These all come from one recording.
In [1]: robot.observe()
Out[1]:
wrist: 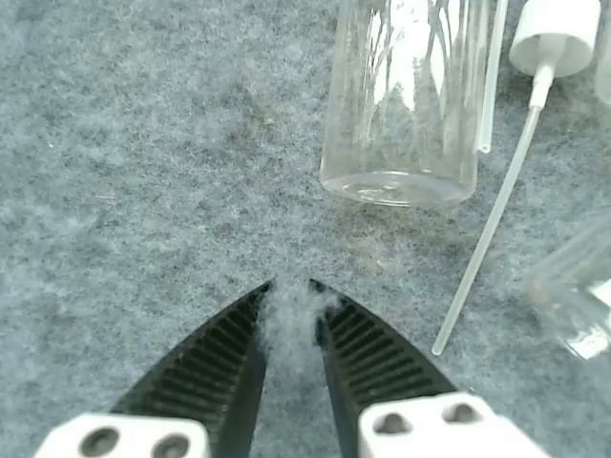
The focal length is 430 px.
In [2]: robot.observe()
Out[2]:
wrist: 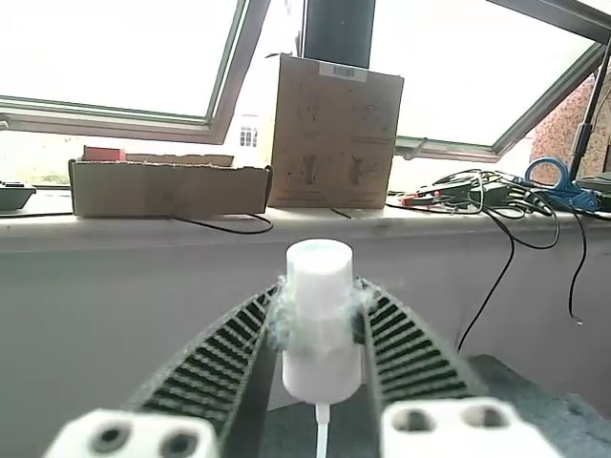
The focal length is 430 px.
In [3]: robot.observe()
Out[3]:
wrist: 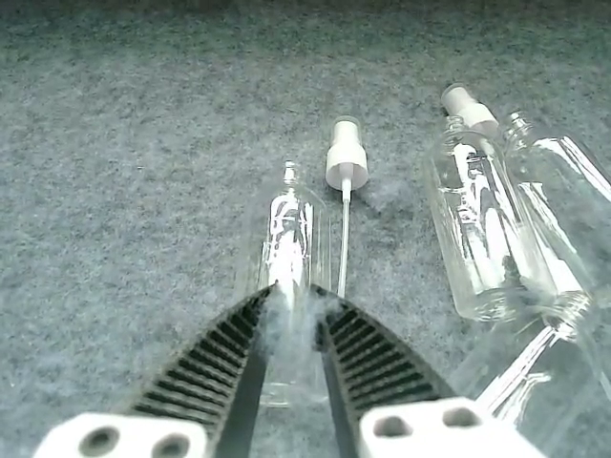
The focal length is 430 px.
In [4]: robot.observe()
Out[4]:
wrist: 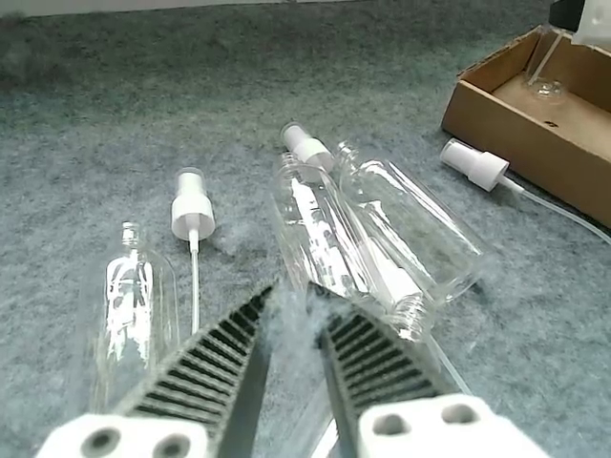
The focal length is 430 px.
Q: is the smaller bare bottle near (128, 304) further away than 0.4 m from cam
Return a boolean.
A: False
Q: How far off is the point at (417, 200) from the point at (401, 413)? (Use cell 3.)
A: 0.176 m.
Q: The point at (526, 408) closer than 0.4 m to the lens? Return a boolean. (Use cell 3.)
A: True
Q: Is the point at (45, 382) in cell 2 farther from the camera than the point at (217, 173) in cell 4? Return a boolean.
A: True
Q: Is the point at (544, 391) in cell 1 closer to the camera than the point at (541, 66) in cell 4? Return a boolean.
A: True
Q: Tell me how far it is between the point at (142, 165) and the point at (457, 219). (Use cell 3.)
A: 0.175 m.
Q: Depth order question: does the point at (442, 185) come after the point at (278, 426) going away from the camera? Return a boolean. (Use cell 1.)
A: False
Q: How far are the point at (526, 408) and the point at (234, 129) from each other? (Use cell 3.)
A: 0.208 m.
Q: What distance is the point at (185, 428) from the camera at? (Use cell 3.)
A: 0.074 m.
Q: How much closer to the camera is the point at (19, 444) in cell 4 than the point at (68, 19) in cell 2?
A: 0.526 m.
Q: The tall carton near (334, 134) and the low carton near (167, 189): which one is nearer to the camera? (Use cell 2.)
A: The low carton.
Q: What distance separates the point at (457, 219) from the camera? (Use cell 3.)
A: 0.231 m.
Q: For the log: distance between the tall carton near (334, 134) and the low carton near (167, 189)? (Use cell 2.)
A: 0.249 m.
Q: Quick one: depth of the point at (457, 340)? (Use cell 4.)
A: 0.222 m.
